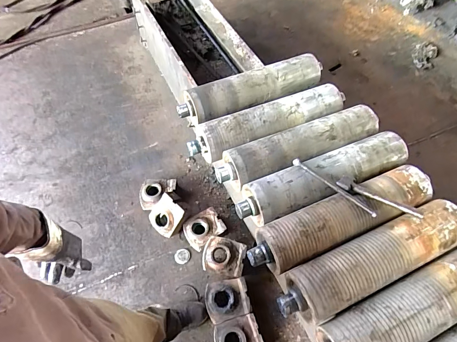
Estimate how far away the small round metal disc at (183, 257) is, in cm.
152.5
